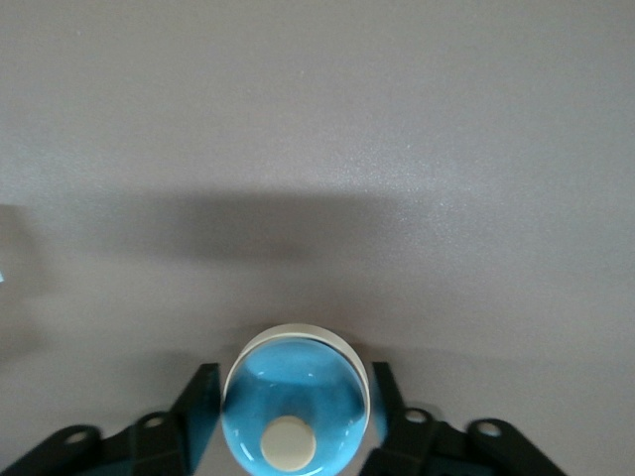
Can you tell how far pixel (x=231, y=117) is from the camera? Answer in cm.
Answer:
Its depth is about 16.5 centimeters.
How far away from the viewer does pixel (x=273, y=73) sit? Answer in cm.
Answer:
Close to 16.3 centimeters.
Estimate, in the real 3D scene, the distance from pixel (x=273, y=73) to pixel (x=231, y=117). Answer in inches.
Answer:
It's about 1.0 inches.
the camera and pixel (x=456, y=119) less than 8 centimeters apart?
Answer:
No
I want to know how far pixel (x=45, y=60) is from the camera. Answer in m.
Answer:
That's 0.167 meters.
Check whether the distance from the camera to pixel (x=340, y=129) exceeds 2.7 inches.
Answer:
Yes
